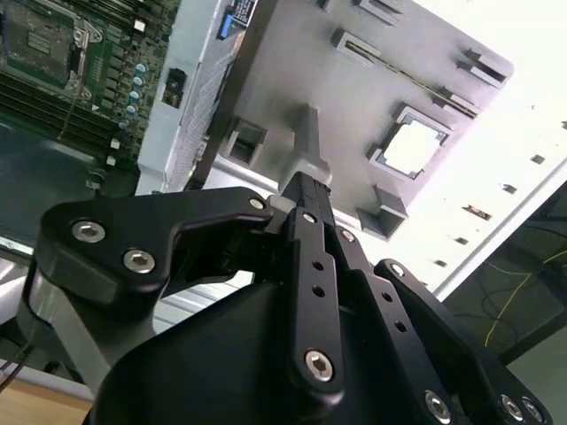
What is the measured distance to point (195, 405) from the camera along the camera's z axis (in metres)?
0.056

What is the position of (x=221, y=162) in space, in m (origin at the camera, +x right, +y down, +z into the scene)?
(-0.066, -0.052, 0.386)

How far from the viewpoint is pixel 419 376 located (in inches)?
2.79

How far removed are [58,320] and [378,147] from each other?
1.066 feet

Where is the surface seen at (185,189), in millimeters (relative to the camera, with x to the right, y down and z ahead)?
(-99, -21, 359)

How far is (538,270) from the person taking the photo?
1445mm

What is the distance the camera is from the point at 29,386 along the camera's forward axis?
35.05 inches

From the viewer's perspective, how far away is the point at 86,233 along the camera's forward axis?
73 mm

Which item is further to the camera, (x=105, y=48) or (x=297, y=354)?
(x=105, y=48)

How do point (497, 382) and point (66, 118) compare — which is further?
point (66, 118)

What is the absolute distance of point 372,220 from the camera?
39.4cm

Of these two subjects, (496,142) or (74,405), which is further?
(74,405)

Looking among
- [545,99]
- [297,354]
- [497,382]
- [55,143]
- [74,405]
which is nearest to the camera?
[297,354]

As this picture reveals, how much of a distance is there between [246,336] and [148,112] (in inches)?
12.61

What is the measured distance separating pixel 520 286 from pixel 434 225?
141.0cm

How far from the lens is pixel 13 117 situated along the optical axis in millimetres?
349

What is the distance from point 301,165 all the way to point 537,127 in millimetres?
279

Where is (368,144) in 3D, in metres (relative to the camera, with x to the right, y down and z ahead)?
(0.088, -0.067, 0.360)

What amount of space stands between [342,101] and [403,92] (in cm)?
5.8

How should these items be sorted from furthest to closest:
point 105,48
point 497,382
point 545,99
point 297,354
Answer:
point 545,99
point 105,48
point 497,382
point 297,354

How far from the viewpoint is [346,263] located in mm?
111

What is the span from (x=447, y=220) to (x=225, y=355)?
0.401 meters

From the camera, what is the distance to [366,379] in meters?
0.075
